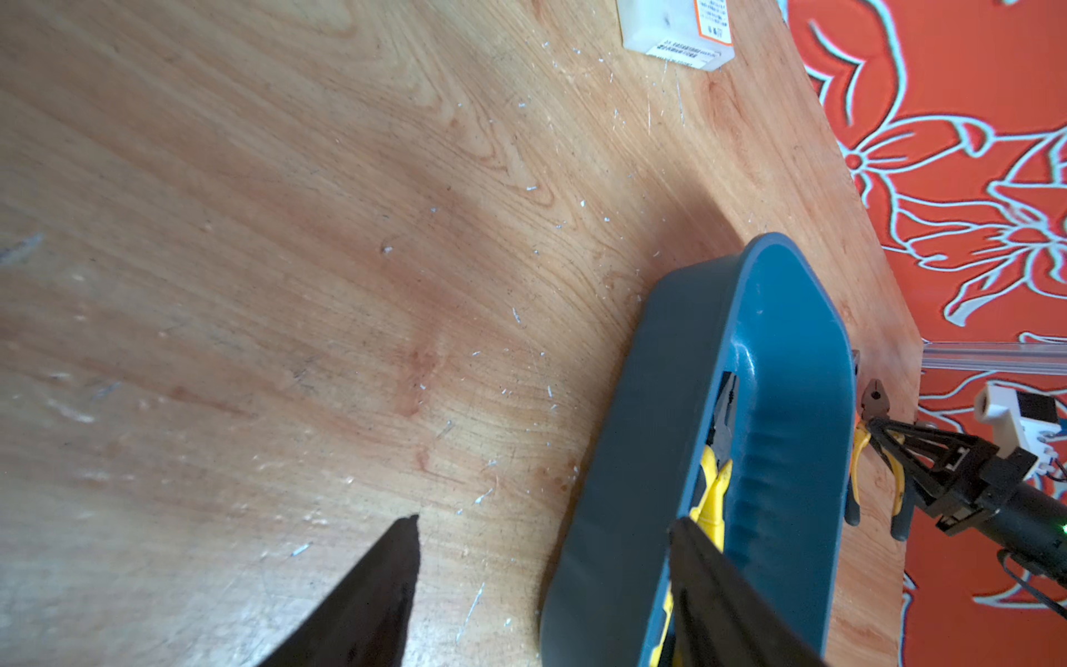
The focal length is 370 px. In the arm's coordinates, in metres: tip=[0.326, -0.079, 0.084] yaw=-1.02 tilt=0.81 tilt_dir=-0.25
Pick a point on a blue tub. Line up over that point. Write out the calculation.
Blue tub: pixel (791, 353)
Where the gripper would land: (437, 467)
Gap right in the image ≈ 0.244 m
Gap up in the image ≈ 0.040 m
Image right, in the arm's axes = (cos(yaw), sin(yaw)) = (cos(-1.02), sin(-1.02)) = (0.523, -0.852)
Image up, in the arm's axes = (-sin(yaw), cos(yaw)) = (0.852, 0.523)
Move = gap right * image right + gap up * image up = 0.244 * (0.523, -0.852) + 0.040 * (0.852, 0.523) = (0.162, -0.187) m
Target = tip + move = (0.326, -0.079) + (0.162, -0.187) = (0.488, -0.266) m
Distance to move = sqrt(0.162^2 + (-0.187)^2) = 0.247 m
Lined up before moving (within 0.02 m)? 0.247 >= 0.02, so no
